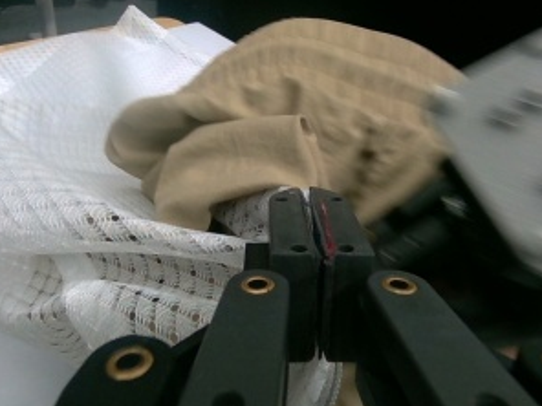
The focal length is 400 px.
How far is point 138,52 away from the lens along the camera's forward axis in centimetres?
41.5

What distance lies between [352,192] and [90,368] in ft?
0.416

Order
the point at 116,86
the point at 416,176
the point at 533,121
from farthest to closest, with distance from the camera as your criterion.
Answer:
1. the point at 116,86
2. the point at 416,176
3. the point at 533,121

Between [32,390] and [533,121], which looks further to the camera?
[32,390]

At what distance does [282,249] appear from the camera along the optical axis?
8.0 centimetres

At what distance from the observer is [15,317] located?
0.509ft

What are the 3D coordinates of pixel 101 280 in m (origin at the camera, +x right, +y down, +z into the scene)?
(-0.059, 0.027, 0.137)

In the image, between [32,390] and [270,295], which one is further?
[32,390]

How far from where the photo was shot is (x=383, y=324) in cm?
6.4

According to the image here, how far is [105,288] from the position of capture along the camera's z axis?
0.427ft

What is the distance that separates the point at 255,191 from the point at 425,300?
0.079 meters

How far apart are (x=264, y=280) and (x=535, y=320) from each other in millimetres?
101

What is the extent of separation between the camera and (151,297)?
12.4cm

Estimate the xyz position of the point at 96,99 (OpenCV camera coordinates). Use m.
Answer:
(-0.151, -0.089, 0.340)

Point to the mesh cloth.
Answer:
[15, 191]

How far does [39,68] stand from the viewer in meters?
0.347

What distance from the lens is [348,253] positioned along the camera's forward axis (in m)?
0.079
